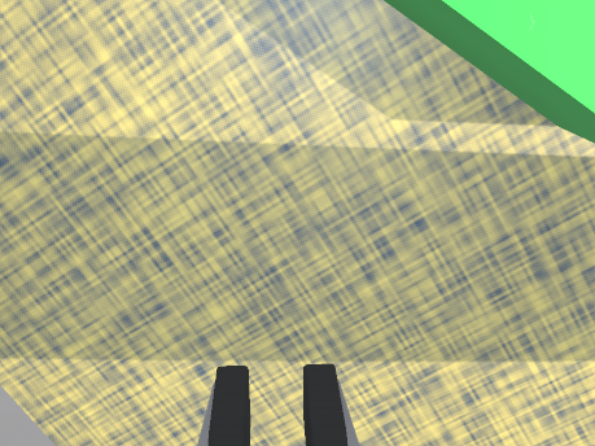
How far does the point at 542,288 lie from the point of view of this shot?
26.7 centimetres.
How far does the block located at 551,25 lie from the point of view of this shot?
14.9 centimetres.
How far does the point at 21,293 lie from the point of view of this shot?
26.0 centimetres.
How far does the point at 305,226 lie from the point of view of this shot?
25.4 centimetres.
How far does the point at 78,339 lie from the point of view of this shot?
26.7 centimetres.
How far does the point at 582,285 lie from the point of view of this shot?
26.7 centimetres.
